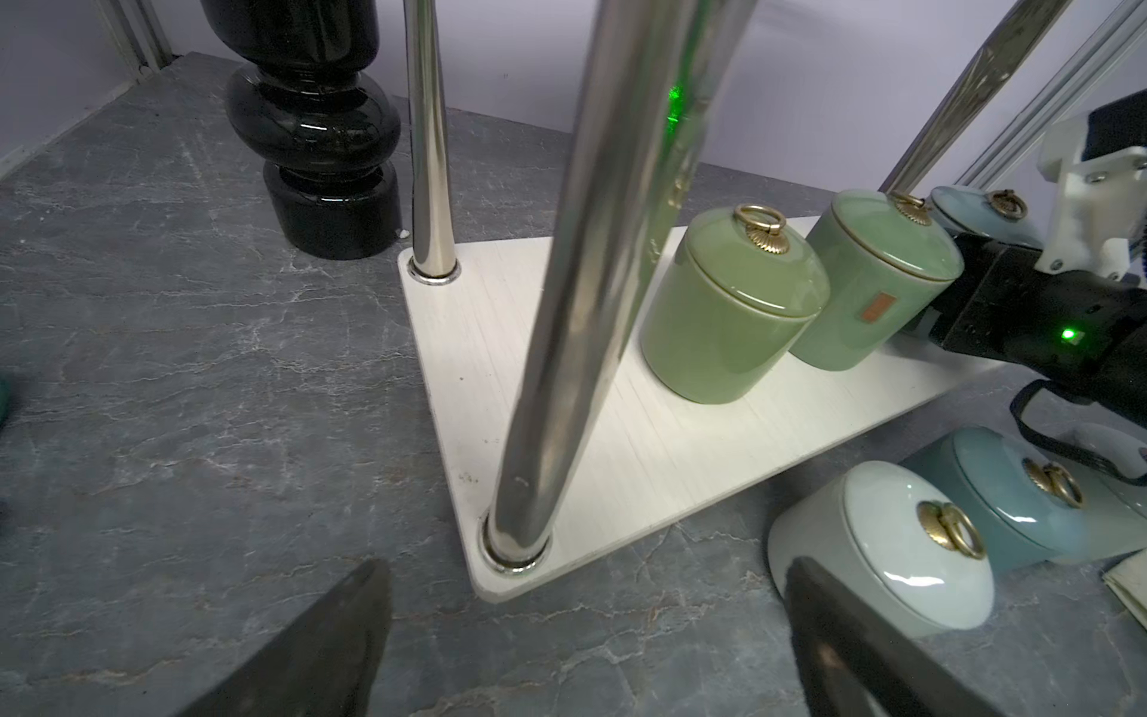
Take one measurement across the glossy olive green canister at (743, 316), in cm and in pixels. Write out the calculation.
Real size ≈ 6.8 cm
Edge pixels: (674, 258), (784, 351)
Size in the image = √((784 − 674)² + (351 − 258)²) = 144 px
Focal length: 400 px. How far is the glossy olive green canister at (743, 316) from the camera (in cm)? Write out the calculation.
Distance = focal length × real size ÷ size in the image = 400 × 6.8 ÷ 144 = 18.9 cm
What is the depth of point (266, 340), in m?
0.264
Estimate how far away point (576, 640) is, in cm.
20.4
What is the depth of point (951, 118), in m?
0.339
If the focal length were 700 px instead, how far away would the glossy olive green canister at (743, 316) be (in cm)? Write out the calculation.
Distance = focal length × real size ÷ size in the image = 700 × 6.8 ÷ 144 = 33.1 cm
